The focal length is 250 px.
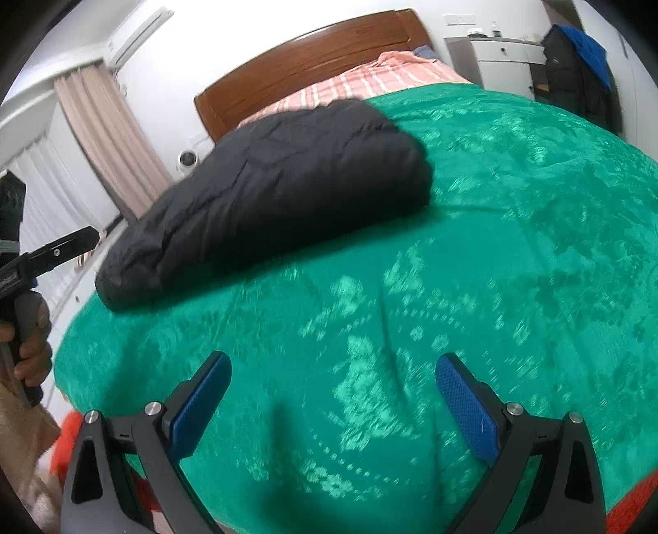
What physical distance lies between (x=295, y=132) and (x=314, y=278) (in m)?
0.126

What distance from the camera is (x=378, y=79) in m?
1.171

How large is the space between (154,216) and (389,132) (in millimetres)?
297

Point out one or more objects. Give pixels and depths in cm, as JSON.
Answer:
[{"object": "green bedspread", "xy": [514, 267], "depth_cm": 12.8}]

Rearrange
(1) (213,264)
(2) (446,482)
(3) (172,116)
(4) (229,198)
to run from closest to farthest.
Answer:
(2) (446,482), (4) (229,198), (1) (213,264), (3) (172,116)

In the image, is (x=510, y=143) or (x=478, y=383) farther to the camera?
(x=510, y=143)

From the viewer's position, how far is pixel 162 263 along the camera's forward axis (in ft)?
0.808

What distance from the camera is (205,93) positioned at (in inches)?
59.19

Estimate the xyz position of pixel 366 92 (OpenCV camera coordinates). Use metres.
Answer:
(0.190, -1.036, 1.084)

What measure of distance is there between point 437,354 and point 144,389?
0.843 ft

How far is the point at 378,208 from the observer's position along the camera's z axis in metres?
0.186

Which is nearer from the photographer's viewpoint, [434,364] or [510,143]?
[434,364]

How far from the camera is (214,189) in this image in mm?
198

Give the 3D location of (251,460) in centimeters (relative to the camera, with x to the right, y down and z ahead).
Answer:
(-4.6, 10.1, 11.3)

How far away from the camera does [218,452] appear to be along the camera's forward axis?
0.398ft

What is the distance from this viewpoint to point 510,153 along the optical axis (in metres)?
0.221

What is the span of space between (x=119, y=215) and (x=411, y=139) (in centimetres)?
261.8

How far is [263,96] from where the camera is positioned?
5.027ft
